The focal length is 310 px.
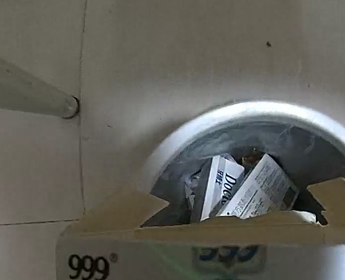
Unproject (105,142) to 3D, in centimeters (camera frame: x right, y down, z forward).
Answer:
(-12.1, 0.2, 54.2)

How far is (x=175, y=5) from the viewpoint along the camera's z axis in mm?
554

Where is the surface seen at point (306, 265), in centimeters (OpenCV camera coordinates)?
(2.9, 2.7, 5.7)

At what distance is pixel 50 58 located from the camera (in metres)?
0.560

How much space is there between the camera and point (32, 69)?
55.9 centimetres

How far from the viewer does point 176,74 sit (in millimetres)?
543

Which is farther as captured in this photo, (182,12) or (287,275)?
(182,12)

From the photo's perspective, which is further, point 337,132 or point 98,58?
point 98,58

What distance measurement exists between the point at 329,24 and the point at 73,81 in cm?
50.9

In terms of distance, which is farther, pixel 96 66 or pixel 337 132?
pixel 96 66

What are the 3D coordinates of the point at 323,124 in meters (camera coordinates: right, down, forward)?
(0.146, -0.020, 0.274)

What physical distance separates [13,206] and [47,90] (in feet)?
0.835

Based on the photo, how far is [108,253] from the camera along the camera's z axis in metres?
0.068

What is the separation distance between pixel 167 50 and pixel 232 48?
0.116 m

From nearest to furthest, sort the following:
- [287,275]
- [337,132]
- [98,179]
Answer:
[287,275] → [337,132] → [98,179]

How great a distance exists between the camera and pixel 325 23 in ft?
1.761

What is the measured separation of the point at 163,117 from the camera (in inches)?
21.20

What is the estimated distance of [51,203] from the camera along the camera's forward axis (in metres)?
0.538

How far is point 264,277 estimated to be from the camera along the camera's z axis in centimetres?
5.9

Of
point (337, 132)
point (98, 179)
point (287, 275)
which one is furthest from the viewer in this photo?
point (98, 179)

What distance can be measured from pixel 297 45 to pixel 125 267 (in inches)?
22.56

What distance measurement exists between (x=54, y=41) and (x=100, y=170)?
0.925 feet

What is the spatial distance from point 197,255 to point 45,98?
444mm
